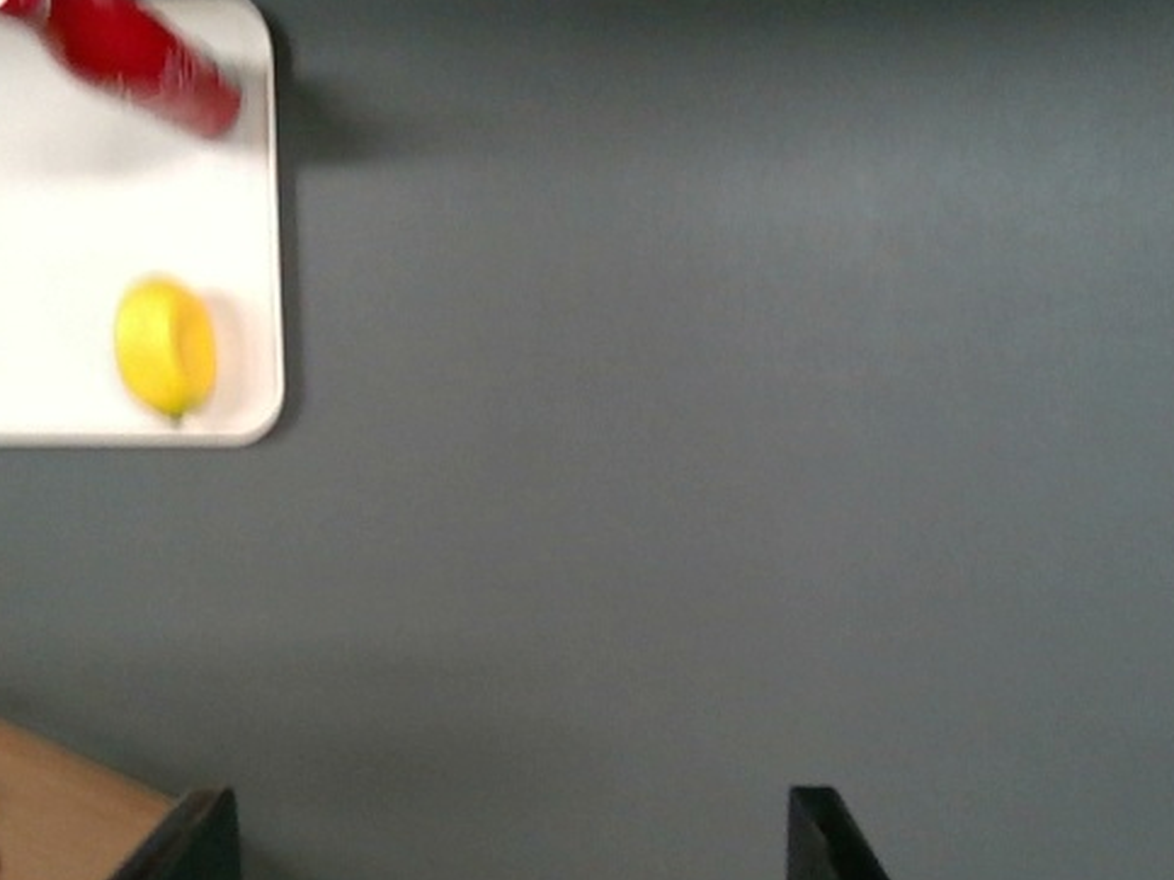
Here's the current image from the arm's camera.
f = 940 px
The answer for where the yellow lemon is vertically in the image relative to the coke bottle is down.
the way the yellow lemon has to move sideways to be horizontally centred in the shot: right.
